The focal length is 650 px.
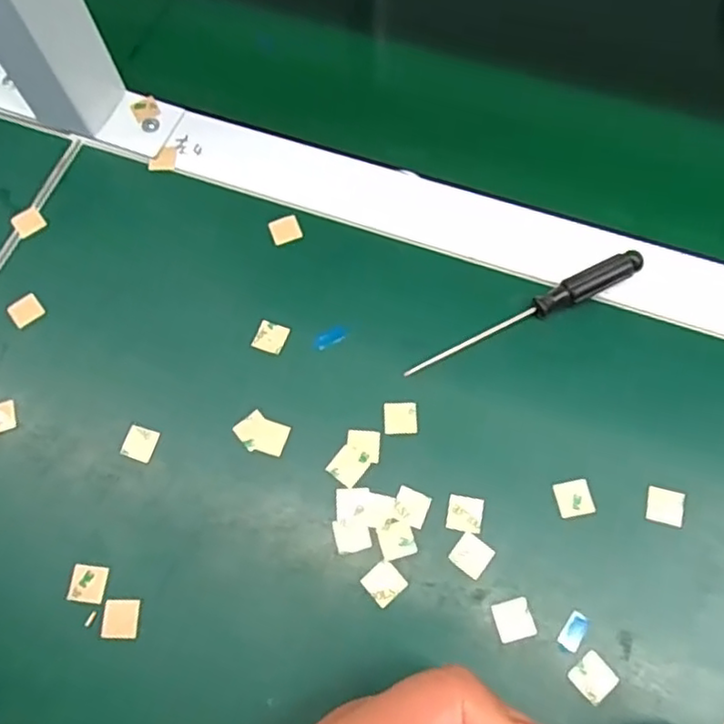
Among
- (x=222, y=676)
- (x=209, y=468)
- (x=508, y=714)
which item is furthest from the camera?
(x=209, y=468)

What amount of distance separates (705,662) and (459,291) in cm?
19.8

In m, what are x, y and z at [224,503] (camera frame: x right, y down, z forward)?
(-0.064, 0.066, 0.305)

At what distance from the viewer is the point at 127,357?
33.5cm

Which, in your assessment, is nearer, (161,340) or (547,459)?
(547,459)

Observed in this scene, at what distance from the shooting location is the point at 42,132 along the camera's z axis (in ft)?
1.27

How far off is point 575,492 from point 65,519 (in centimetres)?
23.7

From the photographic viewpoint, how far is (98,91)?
370 mm

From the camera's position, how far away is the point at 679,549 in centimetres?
29.2

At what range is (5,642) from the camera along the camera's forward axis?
0.934 ft

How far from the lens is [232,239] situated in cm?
36.0

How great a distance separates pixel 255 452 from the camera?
1.032ft

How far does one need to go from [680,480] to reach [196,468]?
22.6 cm

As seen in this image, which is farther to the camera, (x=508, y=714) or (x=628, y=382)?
(x=628, y=382)

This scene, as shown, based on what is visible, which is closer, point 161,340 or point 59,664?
point 59,664

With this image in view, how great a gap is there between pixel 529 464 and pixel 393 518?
0.07 metres

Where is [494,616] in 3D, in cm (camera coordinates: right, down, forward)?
(5.7, 11.0, 28.4)

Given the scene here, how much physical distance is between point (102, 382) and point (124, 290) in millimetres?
53

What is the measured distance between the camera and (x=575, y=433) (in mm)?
311

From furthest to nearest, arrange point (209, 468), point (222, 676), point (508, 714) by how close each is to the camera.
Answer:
point (209, 468) → point (222, 676) → point (508, 714)

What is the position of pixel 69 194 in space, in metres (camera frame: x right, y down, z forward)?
(-0.169, -0.097, 0.376)

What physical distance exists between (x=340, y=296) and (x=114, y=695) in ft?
0.69

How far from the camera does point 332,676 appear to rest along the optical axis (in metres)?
0.28
